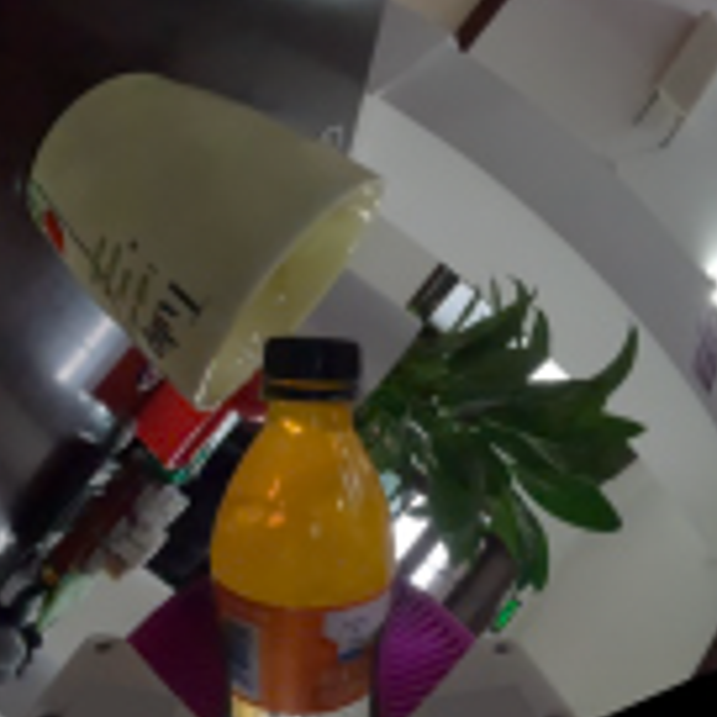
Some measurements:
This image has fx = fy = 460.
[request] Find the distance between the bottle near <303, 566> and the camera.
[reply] roughly 3.9 inches
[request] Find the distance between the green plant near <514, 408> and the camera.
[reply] roughly 20.3 inches
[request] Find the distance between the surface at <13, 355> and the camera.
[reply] roughly 6.2 inches
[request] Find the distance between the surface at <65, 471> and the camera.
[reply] roughly 11.5 inches
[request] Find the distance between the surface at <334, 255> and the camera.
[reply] roughly 6.8 inches
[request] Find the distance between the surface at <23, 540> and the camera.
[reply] roughly 11.3 inches
